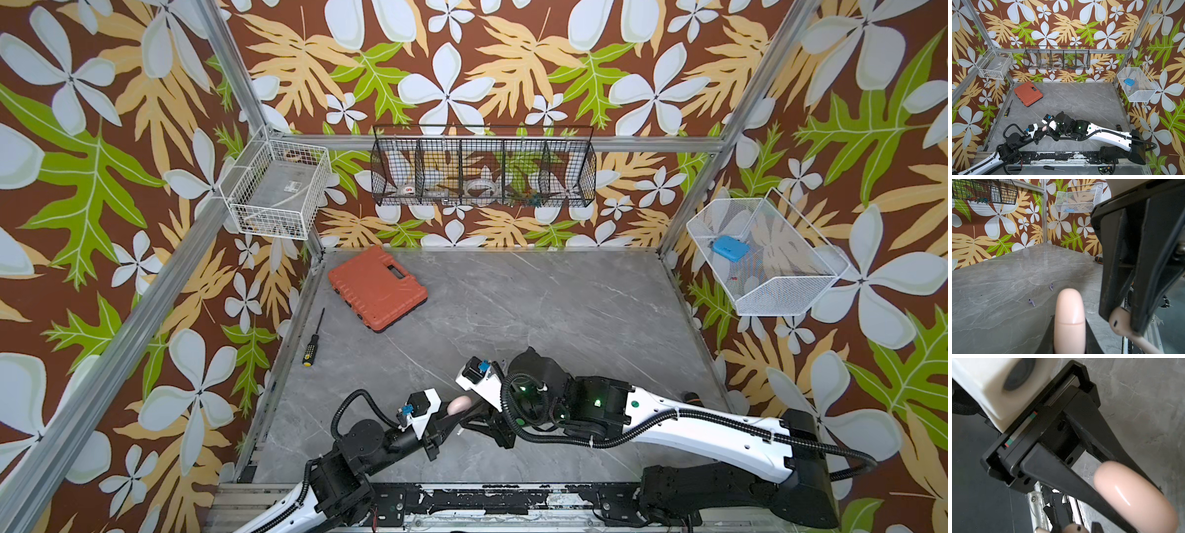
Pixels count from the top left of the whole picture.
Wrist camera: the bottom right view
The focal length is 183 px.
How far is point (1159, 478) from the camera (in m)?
0.28
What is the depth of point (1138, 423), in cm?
33.1
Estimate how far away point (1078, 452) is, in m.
0.17
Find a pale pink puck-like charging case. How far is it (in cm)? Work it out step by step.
Pixel: (1137, 502)
Endpoints: (1121, 516), (1151, 483)
Span in pixels = √((1151 − 1121)² + (516 − 483)²) = 45 px
Real span ≈ 2.3 cm
Depth = focal length × real span ÷ span in pixels = 183 × 2.3 ÷ 45 = 9.4 cm
